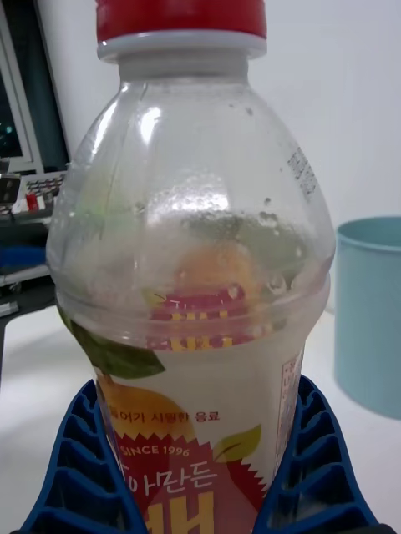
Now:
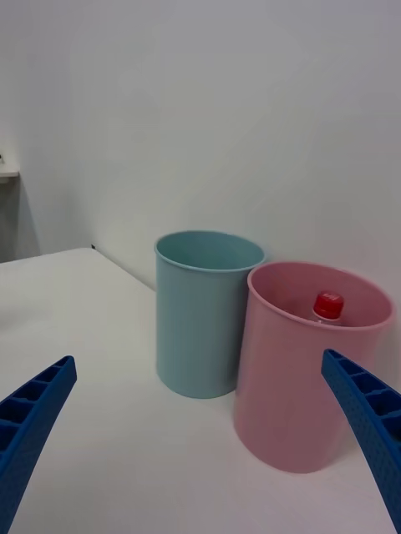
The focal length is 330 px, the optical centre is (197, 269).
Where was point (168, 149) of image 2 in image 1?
[316, 139]
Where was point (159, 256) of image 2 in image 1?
[352, 244]
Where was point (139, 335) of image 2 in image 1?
[304, 348]
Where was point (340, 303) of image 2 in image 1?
out of view
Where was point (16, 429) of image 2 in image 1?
on the gripper
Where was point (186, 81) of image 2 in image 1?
[339, 57]
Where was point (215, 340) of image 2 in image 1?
out of view
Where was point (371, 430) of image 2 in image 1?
on the gripper
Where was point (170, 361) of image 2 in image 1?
[366, 374]
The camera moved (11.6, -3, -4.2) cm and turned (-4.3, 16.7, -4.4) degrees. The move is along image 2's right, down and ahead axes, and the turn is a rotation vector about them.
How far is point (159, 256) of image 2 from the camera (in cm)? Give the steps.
Same point in image 1: (352, 244)
Lens distortion: small
Without the rotation = (352, 244) rotated by (4.3, -16.7, 4.4) degrees = (249, 230)
Parallax in x = 249 - 159 = 90 px
Pixels from centre = 249 - 197 = 52 px
Depth = (focal length · move right - pixels from centre · move ahead) / parallax = (330 · 11.6 - 52 · (-4.2)) / 90 = (3828 - (-218.4)) / 90 = 4046.4 / 90 = 45.0 cm
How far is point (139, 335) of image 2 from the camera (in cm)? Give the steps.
Same point in image 1: (304, 348)
Lens distortion: small
Without the rotation = (304, 348) rotated by (4.3, -16.7, 4.4) degrees = (199, 323)
Parallax in x = 199 - 139 = 60 px
Pixels from centre = 199 - 197 = 2 px
Depth = (focal length · move right - pixels from centre · move ahead) / parallax = (330 · 11.6 - 2 · (-4.2)) / 60 = (3828 - (-8.4)) / 60 = 3836.4 / 60 = 63.9 cm
